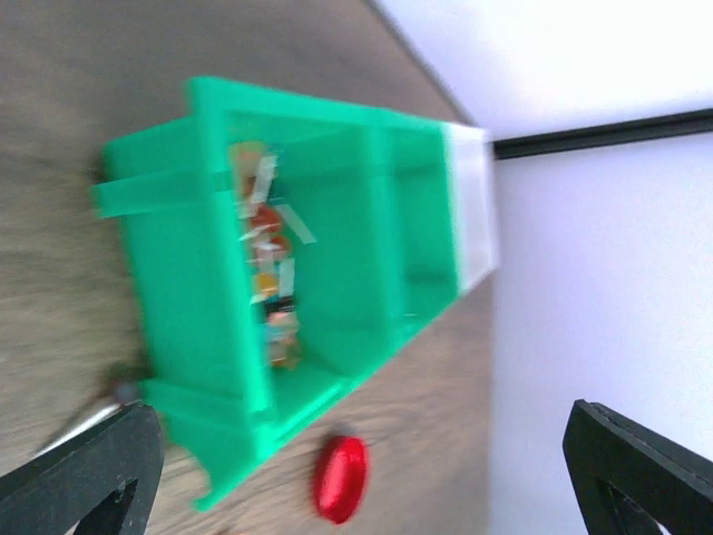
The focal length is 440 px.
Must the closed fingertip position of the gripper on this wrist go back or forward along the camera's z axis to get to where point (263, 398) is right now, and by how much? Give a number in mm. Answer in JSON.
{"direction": "forward", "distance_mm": 72}

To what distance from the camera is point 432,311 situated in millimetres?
372

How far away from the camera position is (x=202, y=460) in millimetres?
204

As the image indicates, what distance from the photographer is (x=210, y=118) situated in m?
0.148

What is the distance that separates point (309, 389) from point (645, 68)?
0.590 m

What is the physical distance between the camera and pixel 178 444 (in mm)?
215

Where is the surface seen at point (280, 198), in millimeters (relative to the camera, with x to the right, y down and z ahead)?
(-50, -45, 270)

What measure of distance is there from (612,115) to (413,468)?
0.618 m

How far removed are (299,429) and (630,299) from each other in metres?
0.661

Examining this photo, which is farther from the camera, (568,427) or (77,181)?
(77,181)

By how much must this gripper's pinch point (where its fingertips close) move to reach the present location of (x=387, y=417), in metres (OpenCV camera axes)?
(0.024, 0.106, 0.325)

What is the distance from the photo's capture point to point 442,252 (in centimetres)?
36.2

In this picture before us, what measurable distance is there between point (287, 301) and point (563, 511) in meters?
0.697

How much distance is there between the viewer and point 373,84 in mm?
409

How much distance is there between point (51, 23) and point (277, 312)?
17.7cm

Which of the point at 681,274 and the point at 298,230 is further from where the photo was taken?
the point at 681,274

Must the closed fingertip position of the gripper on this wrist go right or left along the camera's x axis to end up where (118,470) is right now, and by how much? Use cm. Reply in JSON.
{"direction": "left", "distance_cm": 4.5}

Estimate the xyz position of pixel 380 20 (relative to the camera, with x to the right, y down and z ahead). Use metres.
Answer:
(0.019, -0.244, 0.422)

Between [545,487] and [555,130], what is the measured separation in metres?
0.614

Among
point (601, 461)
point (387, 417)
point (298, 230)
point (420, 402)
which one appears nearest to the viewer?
point (601, 461)

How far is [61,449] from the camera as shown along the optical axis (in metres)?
0.071

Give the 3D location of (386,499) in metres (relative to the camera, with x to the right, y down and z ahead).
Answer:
(0.024, 0.220, 0.418)

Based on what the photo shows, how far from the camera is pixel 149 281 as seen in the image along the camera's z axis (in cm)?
19.3

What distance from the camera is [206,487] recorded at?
0.784ft

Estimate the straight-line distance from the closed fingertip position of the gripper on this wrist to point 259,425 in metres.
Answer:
0.085

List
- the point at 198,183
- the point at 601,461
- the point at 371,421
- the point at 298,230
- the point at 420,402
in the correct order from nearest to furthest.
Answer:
the point at 601,461
the point at 198,183
the point at 298,230
the point at 371,421
the point at 420,402

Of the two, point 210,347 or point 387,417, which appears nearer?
point 210,347
